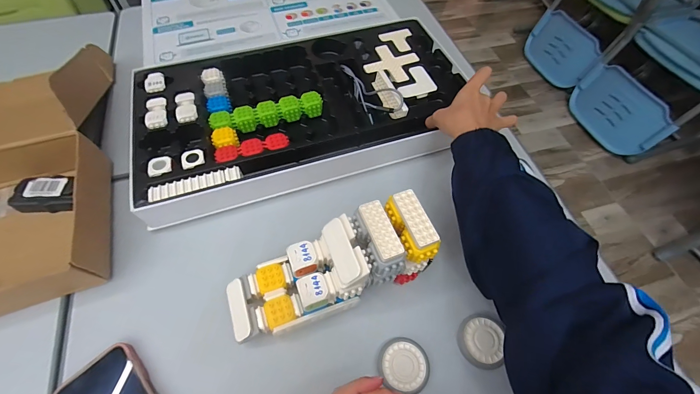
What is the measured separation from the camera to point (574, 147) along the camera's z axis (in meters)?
1.346

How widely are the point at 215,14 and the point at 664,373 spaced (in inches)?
34.69

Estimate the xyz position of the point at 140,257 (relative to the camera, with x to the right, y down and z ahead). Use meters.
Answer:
(-0.285, 0.082, 0.426)

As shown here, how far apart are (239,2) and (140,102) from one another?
38.6 cm

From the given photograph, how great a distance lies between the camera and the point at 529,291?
0.875 ft

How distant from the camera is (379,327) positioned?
0.388 metres

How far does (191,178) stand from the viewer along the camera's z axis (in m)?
0.430

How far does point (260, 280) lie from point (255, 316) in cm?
3.9

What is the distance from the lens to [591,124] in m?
1.353

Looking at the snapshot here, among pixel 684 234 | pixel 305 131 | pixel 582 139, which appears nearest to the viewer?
pixel 305 131

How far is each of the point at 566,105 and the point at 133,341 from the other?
176.7cm

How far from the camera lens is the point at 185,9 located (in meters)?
0.702

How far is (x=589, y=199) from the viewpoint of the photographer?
1231 millimetres

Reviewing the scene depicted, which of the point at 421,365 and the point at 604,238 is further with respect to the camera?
the point at 604,238

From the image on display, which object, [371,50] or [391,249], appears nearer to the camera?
[391,249]

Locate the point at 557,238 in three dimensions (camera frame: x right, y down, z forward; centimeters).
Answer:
(18.6, 3.7, 28.1)

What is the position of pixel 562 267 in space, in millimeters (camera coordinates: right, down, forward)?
(174, 58, 258)

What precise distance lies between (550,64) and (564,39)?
110 millimetres

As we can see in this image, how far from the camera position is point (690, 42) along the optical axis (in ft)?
3.824

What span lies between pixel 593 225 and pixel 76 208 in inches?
59.71

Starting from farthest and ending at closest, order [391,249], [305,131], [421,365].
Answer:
[305,131] → [421,365] → [391,249]

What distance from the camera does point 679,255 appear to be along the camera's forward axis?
109.2cm

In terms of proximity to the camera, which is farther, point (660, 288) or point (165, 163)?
point (660, 288)
